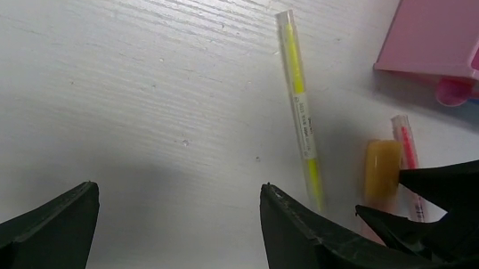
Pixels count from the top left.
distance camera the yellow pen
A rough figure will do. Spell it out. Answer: twenty-three centimetres
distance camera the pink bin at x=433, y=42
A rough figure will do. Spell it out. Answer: twenty centimetres
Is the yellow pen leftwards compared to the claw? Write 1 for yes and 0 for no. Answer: 0
